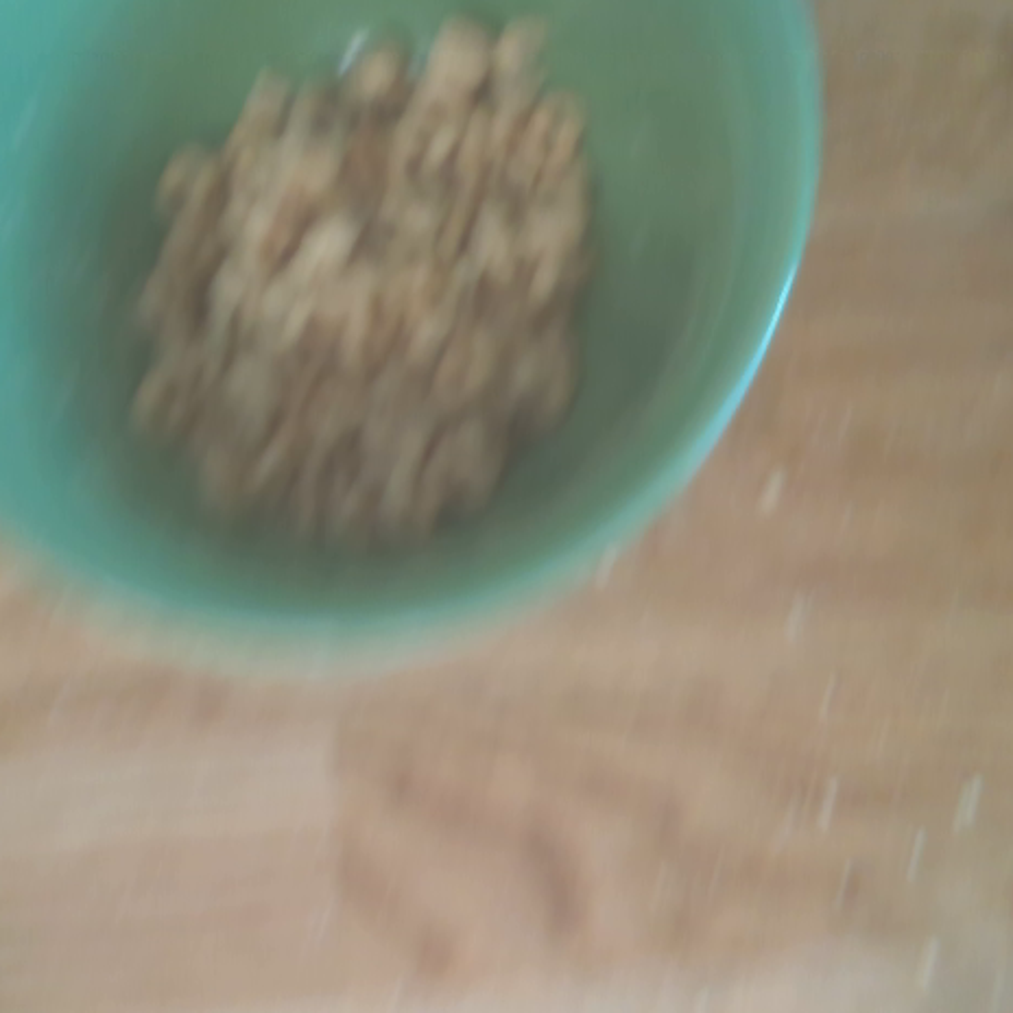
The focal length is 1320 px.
open gripper how much for the cereal at (370, 293)? Tell me briefly.
Around 8.3 cm across.
How far does the camera sit from the cereal at (370, 293)? Answer in a sentence.
The depth is 25.0 cm.
